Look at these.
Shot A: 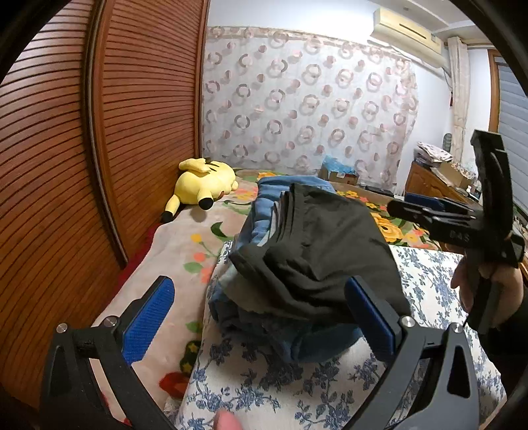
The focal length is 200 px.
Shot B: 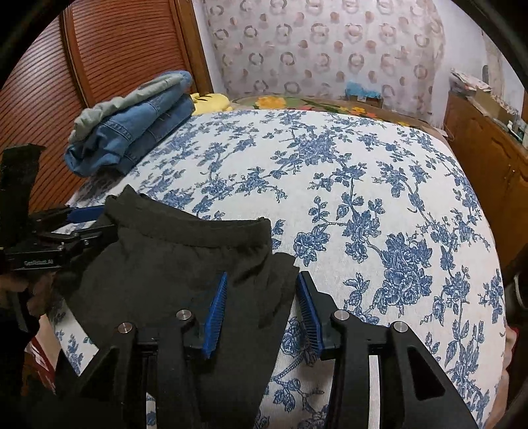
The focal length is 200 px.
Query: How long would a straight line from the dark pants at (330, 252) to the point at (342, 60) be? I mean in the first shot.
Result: It comes to 2114 millimetres.
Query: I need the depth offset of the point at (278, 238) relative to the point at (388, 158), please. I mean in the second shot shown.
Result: Roughly -58 millimetres.
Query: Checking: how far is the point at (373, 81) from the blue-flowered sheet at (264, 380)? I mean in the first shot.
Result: Roughly 2289 millimetres.
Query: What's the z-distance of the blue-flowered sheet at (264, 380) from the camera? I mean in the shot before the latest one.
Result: I'd estimate 177 millimetres.
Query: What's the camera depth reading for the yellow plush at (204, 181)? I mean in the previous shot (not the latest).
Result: Roughly 876 millimetres from the viewpoint.
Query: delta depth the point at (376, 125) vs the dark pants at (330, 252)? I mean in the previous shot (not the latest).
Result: The point at (376, 125) sits 1474 millimetres further back.
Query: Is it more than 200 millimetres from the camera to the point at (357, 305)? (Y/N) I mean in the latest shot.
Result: N
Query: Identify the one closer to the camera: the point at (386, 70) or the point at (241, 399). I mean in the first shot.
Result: The point at (241, 399) is closer.
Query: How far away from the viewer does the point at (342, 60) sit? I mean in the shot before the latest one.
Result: About 1377 millimetres from the camera.
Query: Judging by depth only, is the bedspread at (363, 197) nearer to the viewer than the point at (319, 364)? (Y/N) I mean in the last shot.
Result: N
